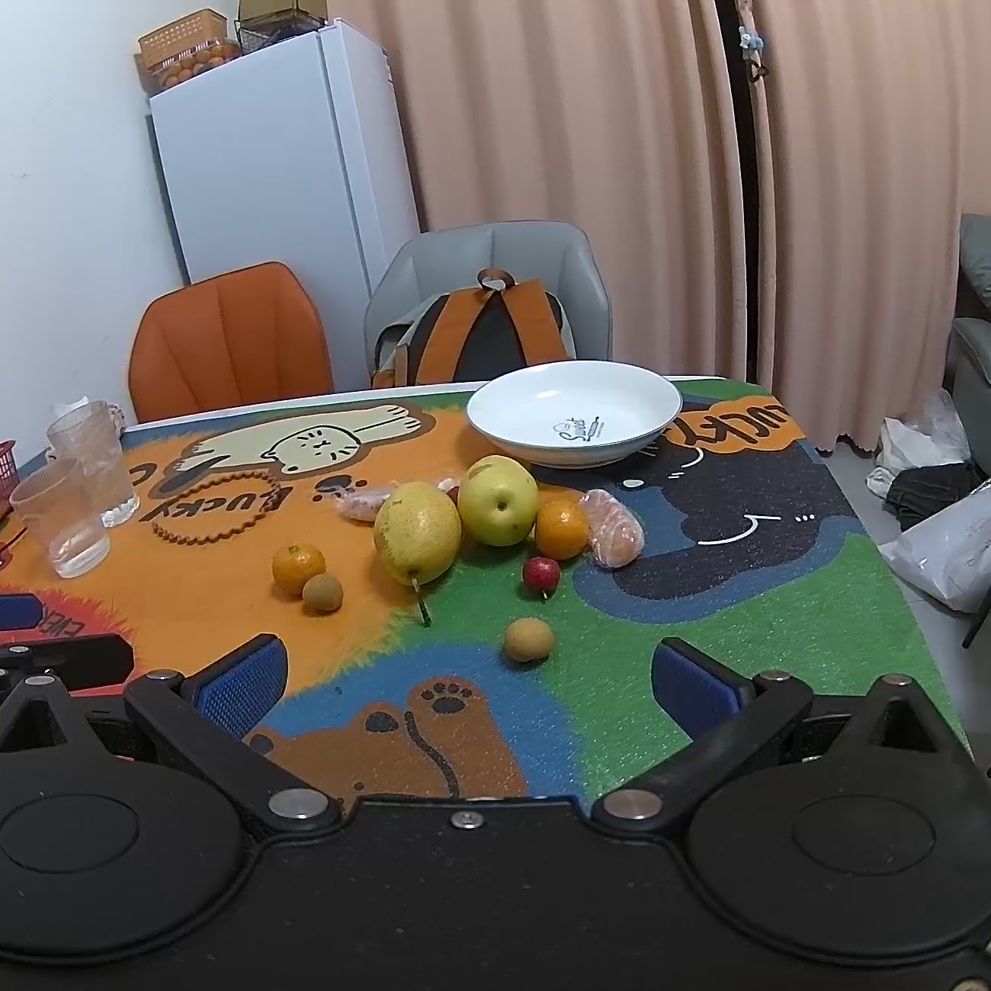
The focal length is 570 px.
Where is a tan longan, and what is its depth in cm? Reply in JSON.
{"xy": [529, 639], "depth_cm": 31.1}
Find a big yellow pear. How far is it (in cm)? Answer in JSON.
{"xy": [417, 532], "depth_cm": 36.4}
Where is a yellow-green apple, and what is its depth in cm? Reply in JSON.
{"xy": [498, 500], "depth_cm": 37.8}
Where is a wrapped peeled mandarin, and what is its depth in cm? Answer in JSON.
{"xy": [613, 528], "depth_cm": 38.1}
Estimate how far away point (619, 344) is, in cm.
164.5
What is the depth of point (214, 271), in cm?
123.2
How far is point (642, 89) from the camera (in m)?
1.217
